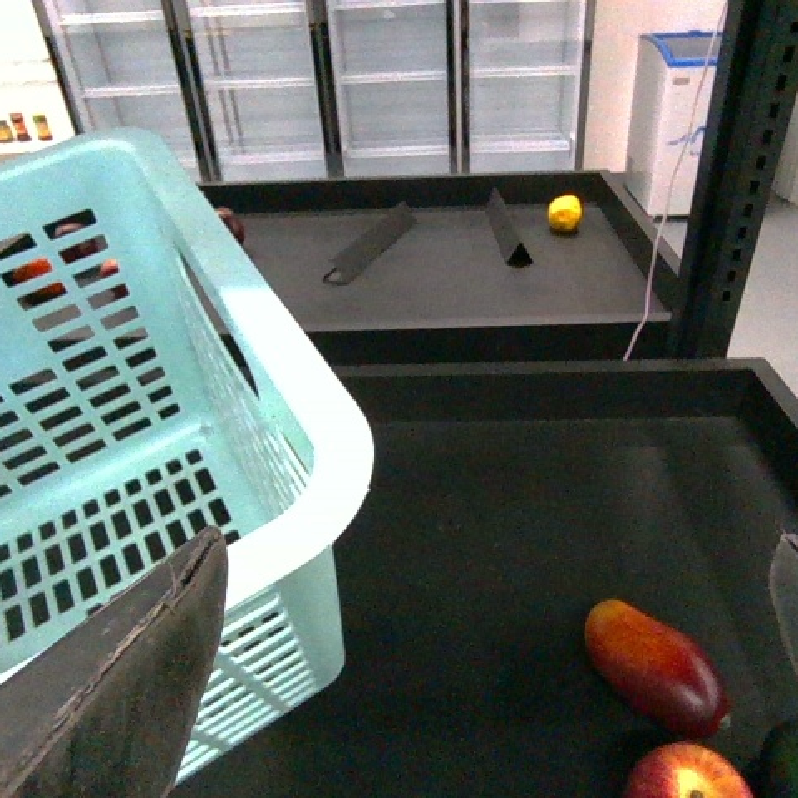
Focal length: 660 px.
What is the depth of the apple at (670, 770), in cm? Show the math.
Physical span ~ 6.2 cm
Edge pixels: (634, 770), (735, 770)
Apparent span = 735 - 634 = 101 px
Distance from the camera = focal length * physical span / apparent span = 660 * 6.2 / 101 = 40.5 cm
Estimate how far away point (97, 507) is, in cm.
42.3
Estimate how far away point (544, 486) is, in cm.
71.3
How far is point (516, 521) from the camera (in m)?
0.669
